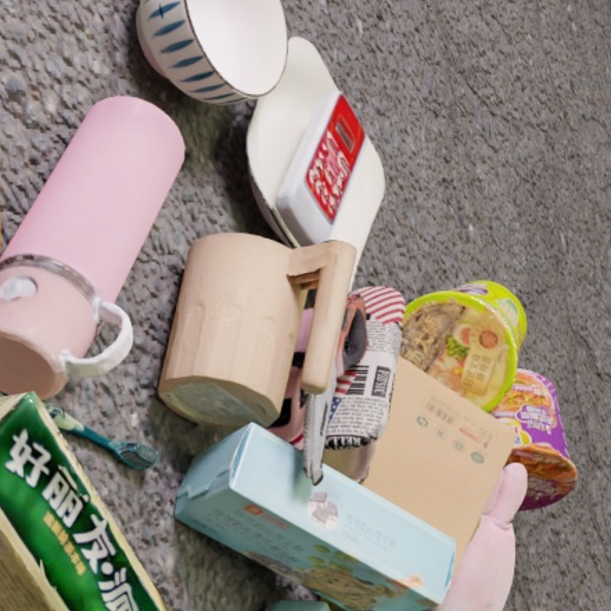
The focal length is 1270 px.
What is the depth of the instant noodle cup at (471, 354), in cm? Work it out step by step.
Edge pixels: (483, 280), (483, 410)
Real span: about 11.3 cm
Span in pixels = 410 - 280 = 130 px
Distance from the camera = focal length * real span / span in pixels = 1270 * 11.3 / 130 = 110.4 cm
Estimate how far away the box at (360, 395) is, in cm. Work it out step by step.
Edge pixels: (385, 286), (346, 474)
Real span: about 14.2 cm
Span in pixels = sqrt((385 - 346)^2 + (474 - 286)^2) = 192 px
Distance from the camera = focal length * real span / span in pixels = 1270 * 14.2 / 192 = 93.9 cm
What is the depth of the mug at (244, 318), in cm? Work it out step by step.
Edge pixels: (170, 330), (340, 330)
Real span: about 10.9 cm
Span in pixels = 340 - 170 = 170 px
Distance from the camera = focal length * real span / span in pixels = 1270 * 10.9 / 170 = 81.4 cm
